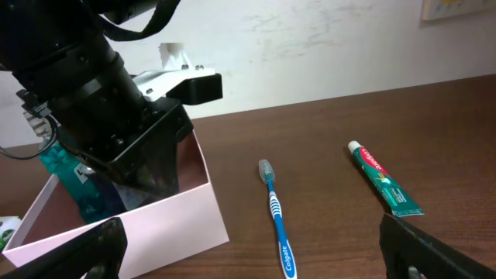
If the robot grabbed at the view's centre and missed the toothpaste tube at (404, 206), on which side of the toothpaste tube did that attempt land, left or right?
Left.
If the toothpaste tube were knocked straight sideways toward the farther of the photo's left and right edges, which edge would it head for, left or right?
Left.
